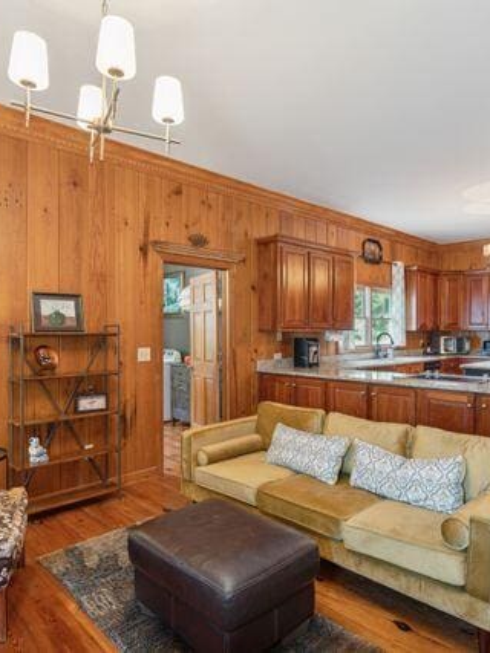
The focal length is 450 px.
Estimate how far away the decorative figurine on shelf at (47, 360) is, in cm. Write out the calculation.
Edges: (45, 344), (45, 373)
True size ≈ 22.0 cm
Apparent size = 373 − 344 = 29 px
Distance = focal length × true size / apparent size = 450 × 22.0 / 29 = 341.4 cm
